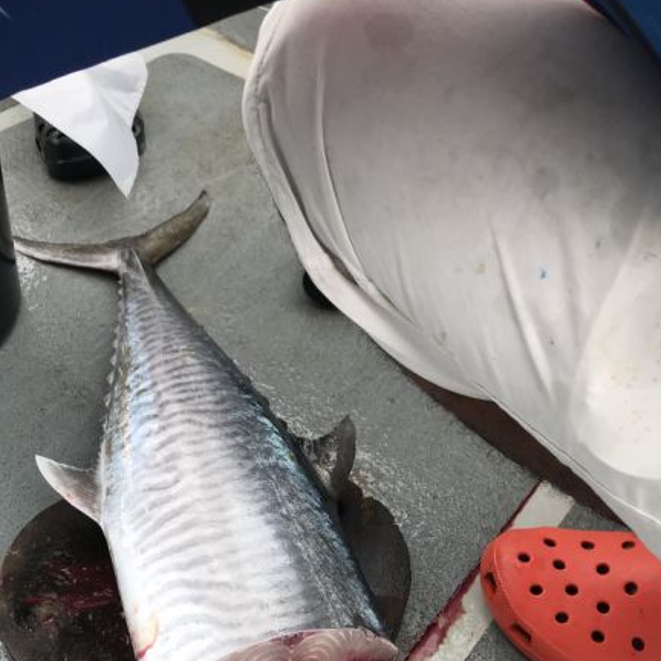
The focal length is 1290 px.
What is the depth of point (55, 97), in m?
1.310
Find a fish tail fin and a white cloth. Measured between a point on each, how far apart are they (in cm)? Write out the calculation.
Fish tail fin: pixel (118, 248), depth: about 130.8 cm
White cloth: pixel (97, 112), depth: about 133.1 cm
Difference in the image plane: about 14.6 cm
Depth difference = 133.1 - 130.8 = 2.3 cm
Total distance = sqrt(difference in the image plane^2 + depth difference^2) = sqrt(14.6^2 + 2.3^2) = 14.8 cm
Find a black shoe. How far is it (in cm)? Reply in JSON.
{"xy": [72, 152], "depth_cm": 139.9}
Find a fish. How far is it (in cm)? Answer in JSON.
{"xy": [218, 517], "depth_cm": 99.6}
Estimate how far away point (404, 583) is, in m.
1.077
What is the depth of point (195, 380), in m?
1.117
